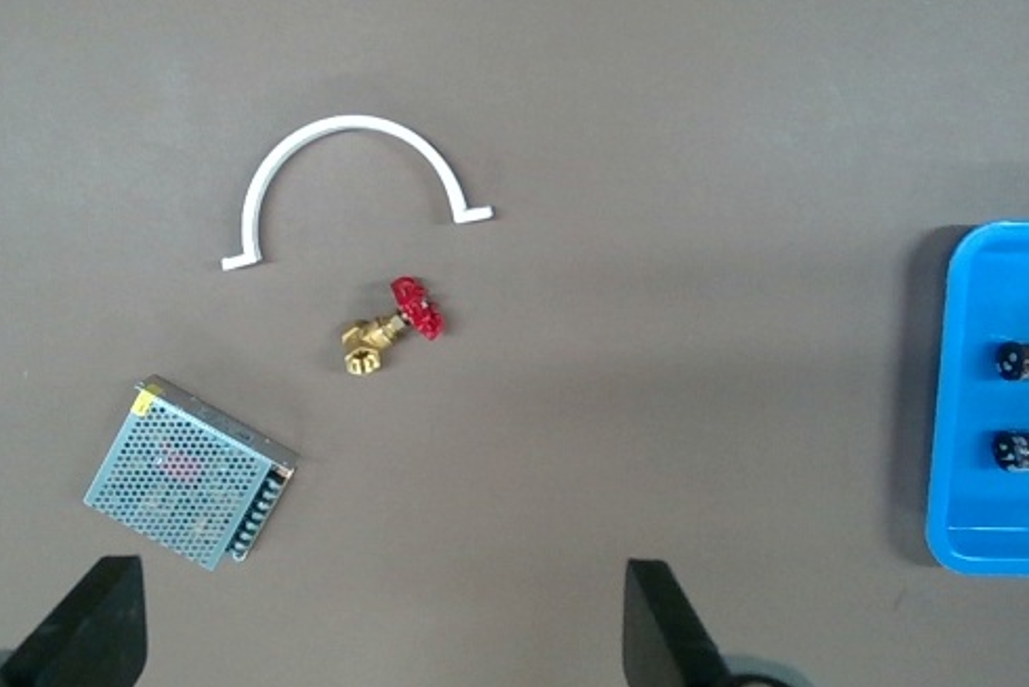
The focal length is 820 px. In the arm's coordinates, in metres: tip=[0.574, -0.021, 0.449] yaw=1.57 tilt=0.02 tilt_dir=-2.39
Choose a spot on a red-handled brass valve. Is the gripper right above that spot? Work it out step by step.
Red-handled brass valve: at (366, 339)
Where the gripper would land: (428, 339)
Error right in the picture ≈ -0.045 m
Error up in the picture ≈ 0.000 m
Picture right, in the arm's axes = (cos(yaw), sin(yaw)) = (cos(1.57), sin(1.57)) = (0.001, 1.000)
Picture up, in the arm's axes = (-sin(yaw), cos(yaw)) = (-1.000, 0.001)
Move = error right × picture right + error up × picture up = -0.045 × (0.001, 1.000) + 0.000 × (-1.000, 0.001) = (0.000, -0.045) m
Target = tip + move = (0.574, -0.021) + (0.000, -0.045) = (0.574, -0.066) m
Distance to move = √(0.000² + (-0.045)²) = 0.045 m
Lined up (within 0.02 m)? 0.045 ≥ 0.02, so no
